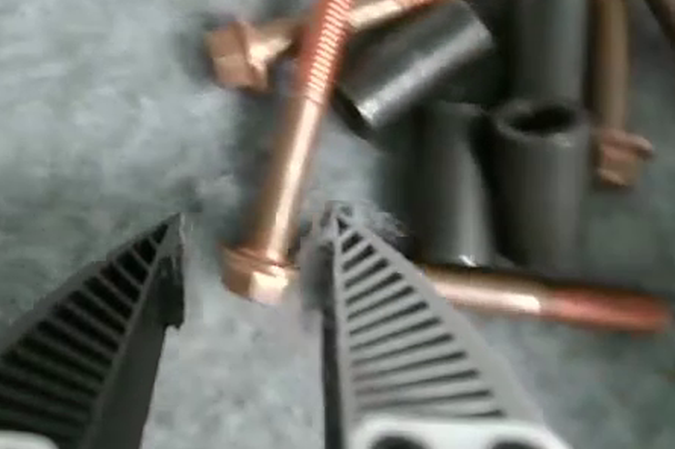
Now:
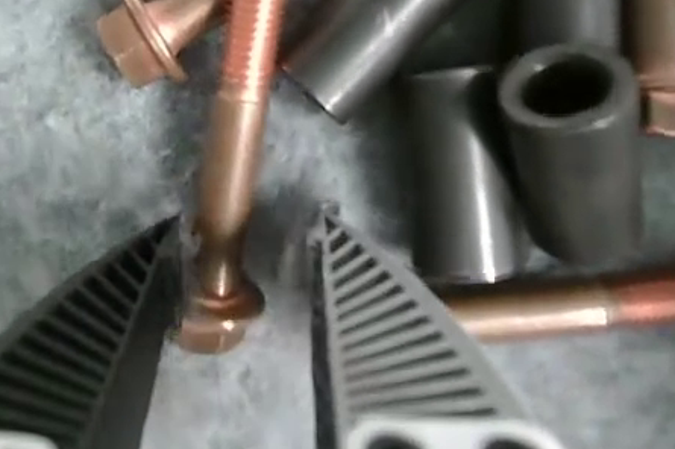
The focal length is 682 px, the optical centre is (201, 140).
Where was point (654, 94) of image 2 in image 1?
[603, 147]
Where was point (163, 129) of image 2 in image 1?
[230, 125]
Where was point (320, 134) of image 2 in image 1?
[353, 149]
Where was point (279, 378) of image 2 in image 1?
[287, 345]
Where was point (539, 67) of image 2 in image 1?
[523, 108]
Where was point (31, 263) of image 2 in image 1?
[100, 212]
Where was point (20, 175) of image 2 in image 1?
[107, 141]
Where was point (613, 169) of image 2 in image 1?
[572, 184]
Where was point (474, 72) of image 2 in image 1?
[476, 111]
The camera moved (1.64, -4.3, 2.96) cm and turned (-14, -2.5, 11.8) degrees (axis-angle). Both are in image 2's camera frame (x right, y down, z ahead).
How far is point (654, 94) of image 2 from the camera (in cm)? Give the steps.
In image 1: (603, 147)
Lens distortion: small
Without the rotation = (603, 147) rotated by (14, 2.5, -11.8) degrees = (638, -117)
Disparity in y = -117 - 94 = -211 px
Pixels from centre = -117 - 140 = -257 px
Depth = (focal length * move down - pixels from centre * move ahead) / disparity = (682 * (-4.3) - (-257) * 2.96) / (-211) = (-2932.6 - (-760.72)) / (-211) = -2171.88 / (-211) = 10.3 cm
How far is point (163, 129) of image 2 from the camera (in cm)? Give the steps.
In image 1: (230, 125)
Lens distortion: small
Without the rotation = (230, 125) rotated by (14, 2.5, -11.8) degrees = (240, -54)
Disparity in y = -54 - 129 = -183 px
Pixels from centre = -54 - 140 = -194 px
Depth = (focal length * move down - pixels from centre * move ahead) / disparity = (682 * (-4.3) - (-194) * 2.96) / (-183) = (-2932.6 - (-574.24)) / (-183) = -2358.36 / (-183) = 12.9 cm
